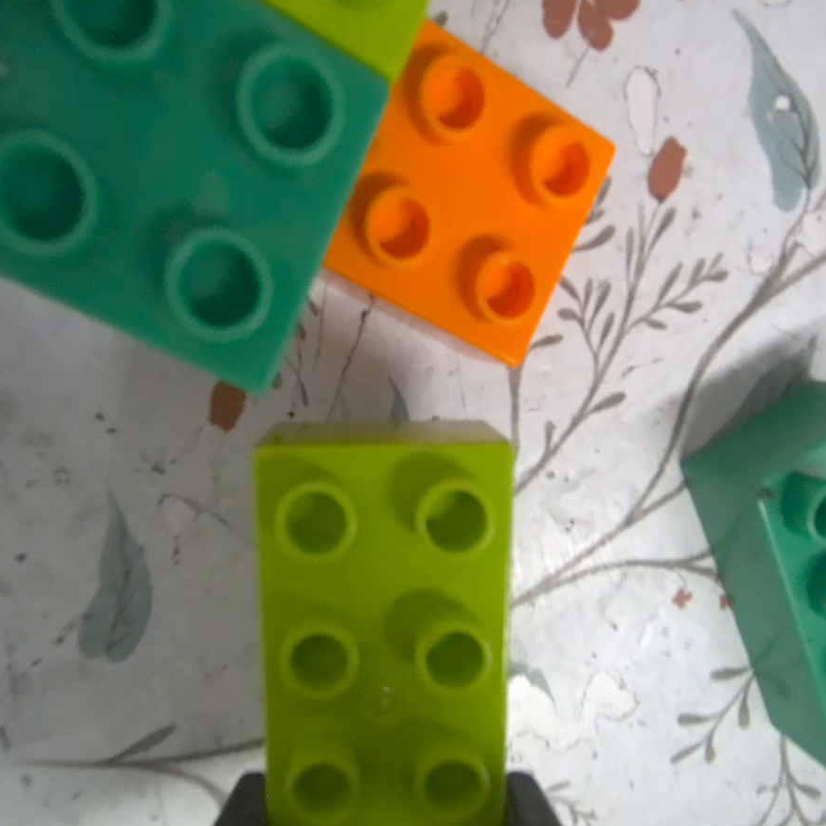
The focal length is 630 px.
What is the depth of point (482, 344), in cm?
9.0
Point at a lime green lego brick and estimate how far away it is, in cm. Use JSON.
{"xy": [386, 506], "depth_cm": 7.5}
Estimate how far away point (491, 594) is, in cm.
7.7
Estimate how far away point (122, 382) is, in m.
0.095
